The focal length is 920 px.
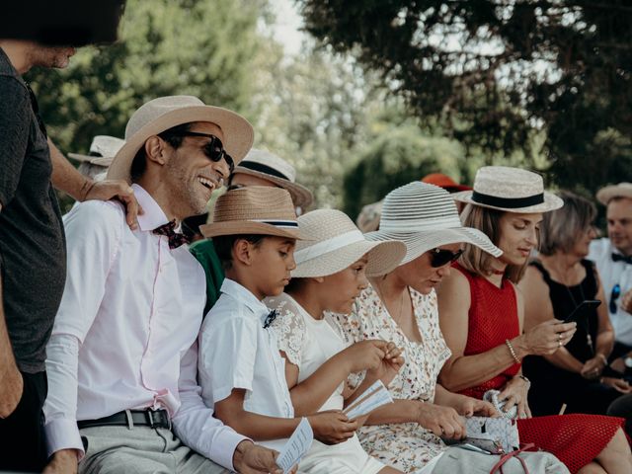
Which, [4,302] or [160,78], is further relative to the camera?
[160,78]

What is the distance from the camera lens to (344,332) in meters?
4.30

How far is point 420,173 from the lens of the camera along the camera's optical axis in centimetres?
1939

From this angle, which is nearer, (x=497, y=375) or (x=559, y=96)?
(x=497, y=375)

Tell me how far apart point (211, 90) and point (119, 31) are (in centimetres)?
1961

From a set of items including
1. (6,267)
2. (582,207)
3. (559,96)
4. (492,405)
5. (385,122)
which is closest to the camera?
(6,267)

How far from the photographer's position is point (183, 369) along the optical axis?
354 cm

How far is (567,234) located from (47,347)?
449 cm

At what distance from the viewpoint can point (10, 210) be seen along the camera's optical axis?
2.48 metres

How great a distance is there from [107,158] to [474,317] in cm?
229

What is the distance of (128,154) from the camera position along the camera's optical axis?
3.54 m

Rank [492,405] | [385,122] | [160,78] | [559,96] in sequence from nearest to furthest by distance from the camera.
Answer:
[492,405], [559,96], [160,78], [385,122]

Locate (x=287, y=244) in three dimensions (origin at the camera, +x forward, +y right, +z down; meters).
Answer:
(3.84, -0.12, 0.03)

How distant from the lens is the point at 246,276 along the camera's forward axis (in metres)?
3.77

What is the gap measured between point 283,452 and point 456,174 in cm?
1663

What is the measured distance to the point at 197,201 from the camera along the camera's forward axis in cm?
355

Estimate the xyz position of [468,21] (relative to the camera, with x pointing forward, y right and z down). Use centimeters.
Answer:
(776, 129, -182)

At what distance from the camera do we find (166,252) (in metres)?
3.42

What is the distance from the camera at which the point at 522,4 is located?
7617mm

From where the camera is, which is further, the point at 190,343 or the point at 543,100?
the point at 543,100

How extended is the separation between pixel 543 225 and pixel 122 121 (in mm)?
13857

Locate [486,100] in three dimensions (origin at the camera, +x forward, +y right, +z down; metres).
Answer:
(8.68, 1.61, -1.29)

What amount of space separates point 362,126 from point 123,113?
19959mm
